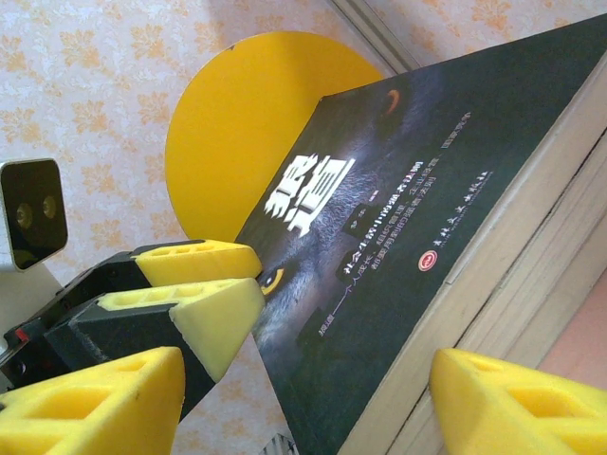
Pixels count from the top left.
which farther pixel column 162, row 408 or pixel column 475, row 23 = pixel column 475, row 23
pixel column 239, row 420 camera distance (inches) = 30.4
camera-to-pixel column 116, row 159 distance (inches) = 23.0
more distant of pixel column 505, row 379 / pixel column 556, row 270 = pixel column 556, row 270
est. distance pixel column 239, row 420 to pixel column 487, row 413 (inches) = 32.3
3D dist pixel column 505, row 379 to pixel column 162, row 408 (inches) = 2.8
